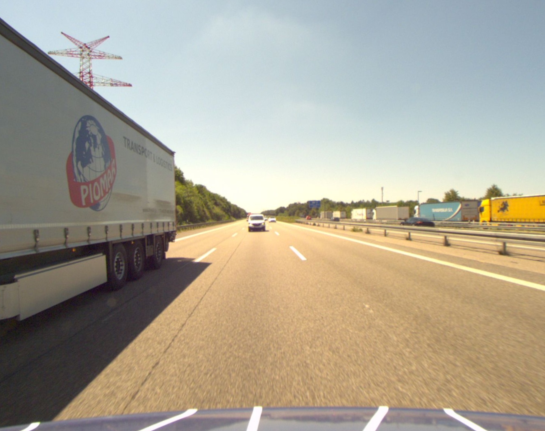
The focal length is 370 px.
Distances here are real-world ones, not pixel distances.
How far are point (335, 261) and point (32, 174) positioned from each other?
9.82m

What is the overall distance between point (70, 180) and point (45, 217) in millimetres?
1032

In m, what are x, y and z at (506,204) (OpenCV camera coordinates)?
(27.59, -1.27, 45.37)

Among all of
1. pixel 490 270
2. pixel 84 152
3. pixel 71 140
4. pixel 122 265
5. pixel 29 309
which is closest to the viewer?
pixel 29 309

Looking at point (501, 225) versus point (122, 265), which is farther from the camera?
point (501, 225)

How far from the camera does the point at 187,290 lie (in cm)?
836

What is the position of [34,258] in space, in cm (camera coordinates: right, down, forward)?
(-323, 58, 487)

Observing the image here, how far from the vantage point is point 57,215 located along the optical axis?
5.50 metres

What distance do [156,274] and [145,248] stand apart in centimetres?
137

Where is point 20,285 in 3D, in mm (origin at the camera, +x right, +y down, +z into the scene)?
(-3618, 999, 5137)

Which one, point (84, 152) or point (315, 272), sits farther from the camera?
point (315, 272)

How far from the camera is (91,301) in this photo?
24.8ft

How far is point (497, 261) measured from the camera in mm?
11663

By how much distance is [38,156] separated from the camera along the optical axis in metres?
5.09

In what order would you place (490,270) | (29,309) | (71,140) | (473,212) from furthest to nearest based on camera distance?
(473,212), (490,270), (71,140), (29,309)

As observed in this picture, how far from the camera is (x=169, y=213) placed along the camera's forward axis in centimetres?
1269

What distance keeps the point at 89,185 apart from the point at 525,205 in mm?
47283

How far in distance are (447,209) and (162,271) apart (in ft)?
188

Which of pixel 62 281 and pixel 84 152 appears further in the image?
pixel 84 152

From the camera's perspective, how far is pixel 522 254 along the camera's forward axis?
1347 centimetres

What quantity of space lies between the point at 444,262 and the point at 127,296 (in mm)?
9220

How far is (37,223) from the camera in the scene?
5.02 meters

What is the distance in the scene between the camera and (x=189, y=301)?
7.34 metres
